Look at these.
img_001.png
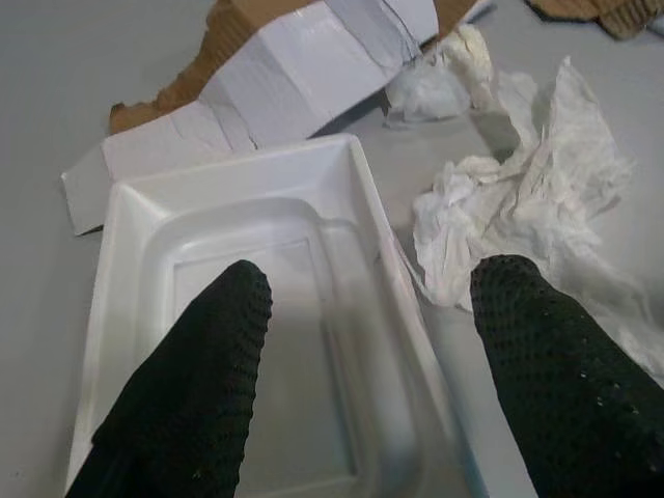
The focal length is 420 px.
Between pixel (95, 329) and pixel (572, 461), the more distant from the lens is pixel (95, 329).
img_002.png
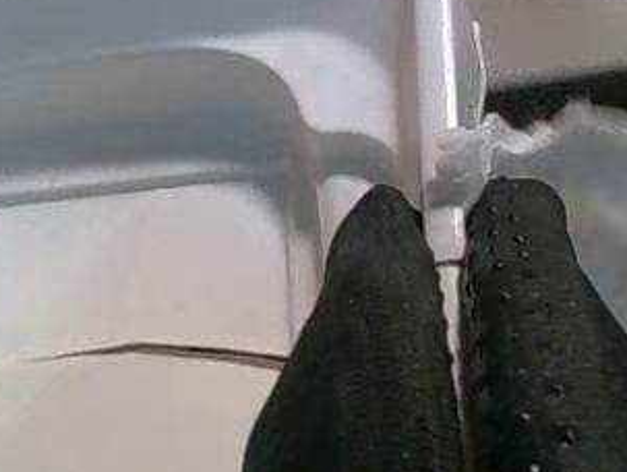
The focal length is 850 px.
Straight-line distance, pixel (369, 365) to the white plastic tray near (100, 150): 0.083 meters.
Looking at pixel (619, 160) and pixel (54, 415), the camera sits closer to pixel (619, 160).
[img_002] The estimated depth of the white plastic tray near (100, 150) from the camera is 0.135 meters.
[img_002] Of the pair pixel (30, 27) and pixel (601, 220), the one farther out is pixel (30, 27).
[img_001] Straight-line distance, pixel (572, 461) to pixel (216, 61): 0.232 meters.
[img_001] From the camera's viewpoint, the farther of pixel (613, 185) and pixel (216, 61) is pixel (216, 61).
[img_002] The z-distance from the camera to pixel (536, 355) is 0.064 meters.
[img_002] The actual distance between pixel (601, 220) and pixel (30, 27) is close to 0.084 meters.
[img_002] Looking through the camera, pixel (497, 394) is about 0.064 meters away.
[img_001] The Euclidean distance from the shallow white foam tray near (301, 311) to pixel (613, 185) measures 0.149 meters.
